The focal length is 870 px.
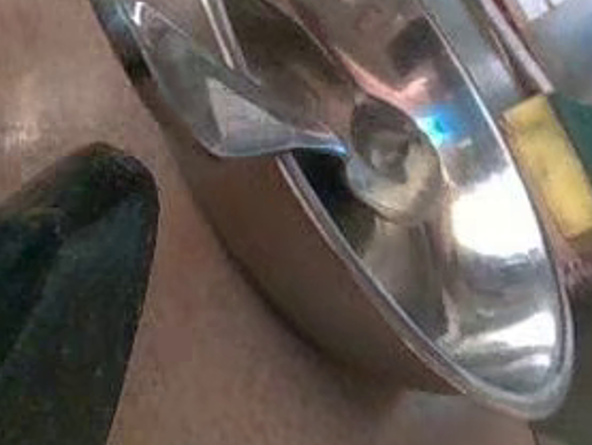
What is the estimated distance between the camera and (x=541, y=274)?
0.231 meters

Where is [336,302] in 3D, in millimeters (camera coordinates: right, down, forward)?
(7, 14, 152)

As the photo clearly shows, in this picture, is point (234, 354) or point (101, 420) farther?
point (234, 354)

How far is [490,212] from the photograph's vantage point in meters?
0.243

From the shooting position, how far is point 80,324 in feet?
0.260

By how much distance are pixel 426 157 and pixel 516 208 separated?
30mm

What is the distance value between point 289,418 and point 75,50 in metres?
0.075

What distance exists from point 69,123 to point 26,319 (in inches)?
3.16

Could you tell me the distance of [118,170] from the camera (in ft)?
0.314

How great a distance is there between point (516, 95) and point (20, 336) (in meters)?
0.498

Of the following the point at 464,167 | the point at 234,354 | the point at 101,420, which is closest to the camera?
the point at 101,420

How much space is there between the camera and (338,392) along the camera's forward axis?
17.2cm

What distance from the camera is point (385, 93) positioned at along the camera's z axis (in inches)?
9.67

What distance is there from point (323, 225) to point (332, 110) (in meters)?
0.090

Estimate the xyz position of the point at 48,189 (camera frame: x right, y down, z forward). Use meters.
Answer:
(-0.024, -0.003, 0.086)

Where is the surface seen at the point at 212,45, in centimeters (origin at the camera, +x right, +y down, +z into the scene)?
(-1.4, -3.0, 14.5)

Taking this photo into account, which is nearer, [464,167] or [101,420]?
[101,420]

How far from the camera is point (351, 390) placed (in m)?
0.177

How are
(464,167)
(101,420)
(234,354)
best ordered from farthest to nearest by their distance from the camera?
(464,167)
(234,354)
(101,420)

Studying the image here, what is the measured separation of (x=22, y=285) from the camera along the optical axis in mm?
70

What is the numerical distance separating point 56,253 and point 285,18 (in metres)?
0.159

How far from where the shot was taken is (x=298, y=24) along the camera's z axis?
0.227 metres
